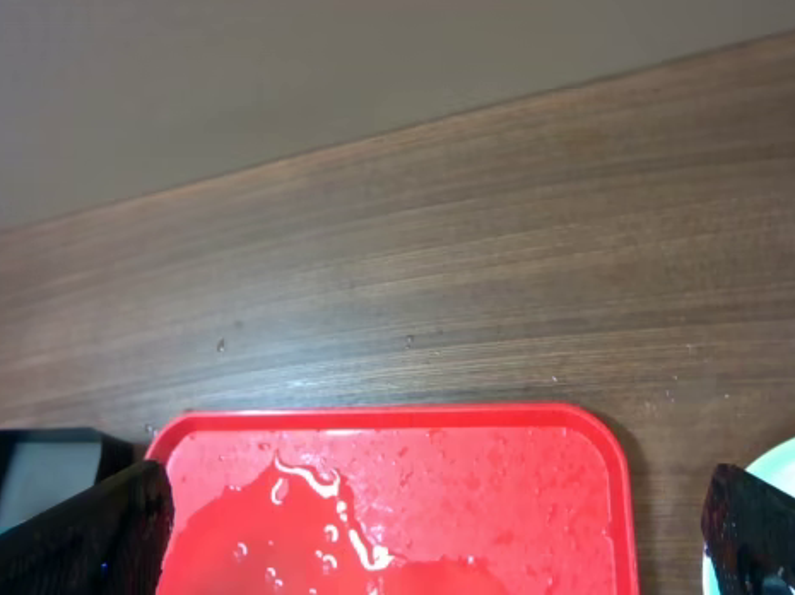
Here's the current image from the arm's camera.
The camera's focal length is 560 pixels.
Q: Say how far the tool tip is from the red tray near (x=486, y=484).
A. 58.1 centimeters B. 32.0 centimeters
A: B
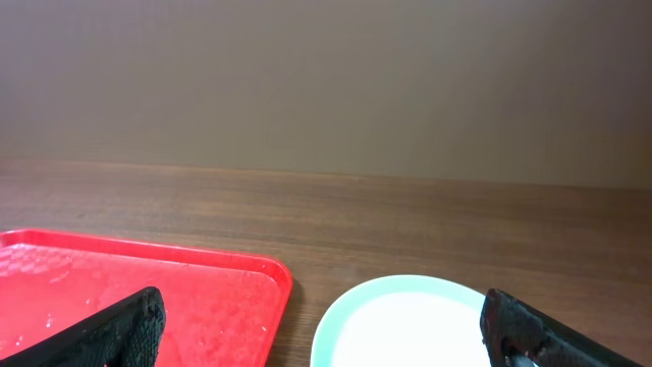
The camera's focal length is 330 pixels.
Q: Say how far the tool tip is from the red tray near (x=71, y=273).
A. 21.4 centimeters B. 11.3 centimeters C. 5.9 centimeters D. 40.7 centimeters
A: D
